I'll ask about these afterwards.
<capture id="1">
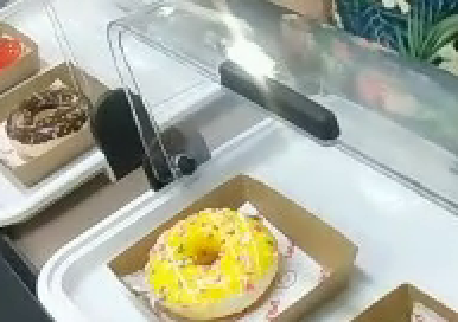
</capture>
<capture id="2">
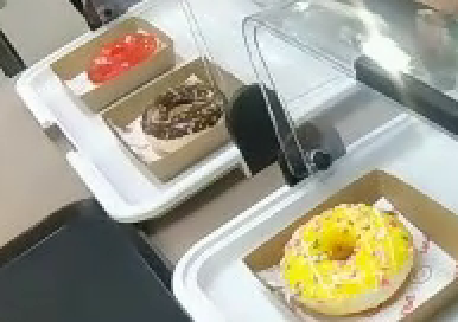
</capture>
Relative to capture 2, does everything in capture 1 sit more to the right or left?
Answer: left
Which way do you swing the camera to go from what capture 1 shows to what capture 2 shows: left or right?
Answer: left
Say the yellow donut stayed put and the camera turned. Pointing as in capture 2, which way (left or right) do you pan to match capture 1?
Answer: right
